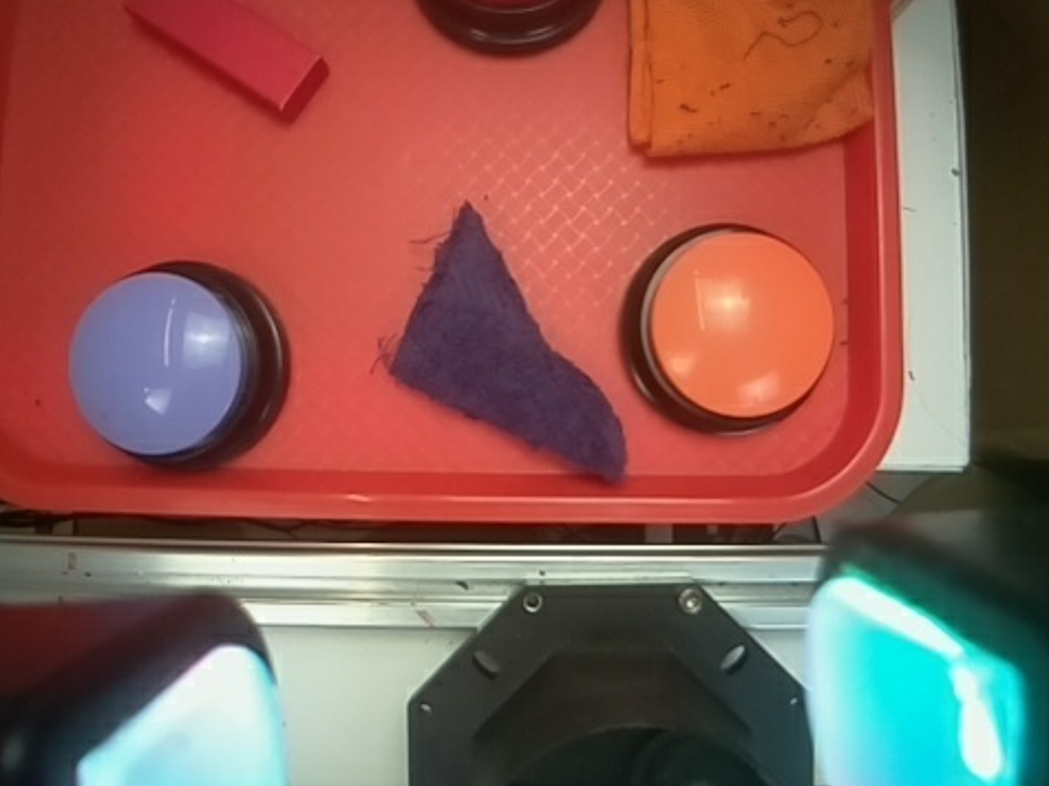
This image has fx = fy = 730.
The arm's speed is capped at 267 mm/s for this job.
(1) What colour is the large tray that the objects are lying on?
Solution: The tray is red.
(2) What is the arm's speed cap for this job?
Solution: 267 mm/s
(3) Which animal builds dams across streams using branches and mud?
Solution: The beaver builds dams from branches and mud.
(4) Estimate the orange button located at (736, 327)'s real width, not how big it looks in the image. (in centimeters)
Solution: I'd estimate 7.4 cm.
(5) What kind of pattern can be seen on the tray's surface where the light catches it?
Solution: A criss-cross lattice pattern
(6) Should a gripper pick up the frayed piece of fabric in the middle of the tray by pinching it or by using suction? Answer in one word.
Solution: Pinching
